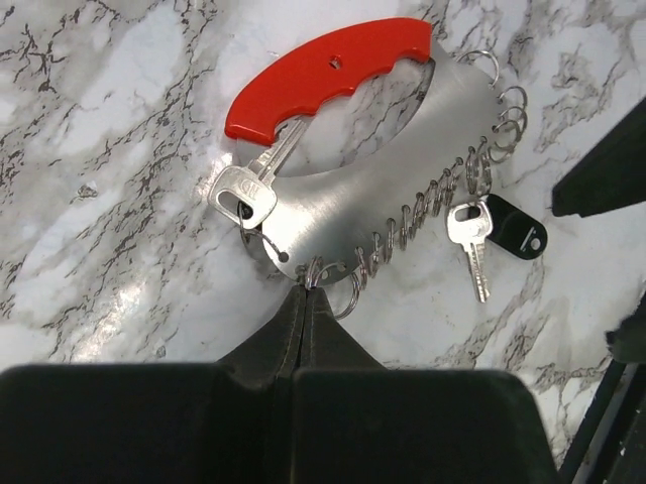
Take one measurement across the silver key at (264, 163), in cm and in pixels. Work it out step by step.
Actual span: about 5.2 cm
Edge pixels: (229, 216), (293, 120)
Apparent span = sqrt((293 - 229)^2 + (216 - 120)^2) = 115 px
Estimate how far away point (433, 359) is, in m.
0.20
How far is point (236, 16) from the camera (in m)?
0.17
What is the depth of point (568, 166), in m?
0.23
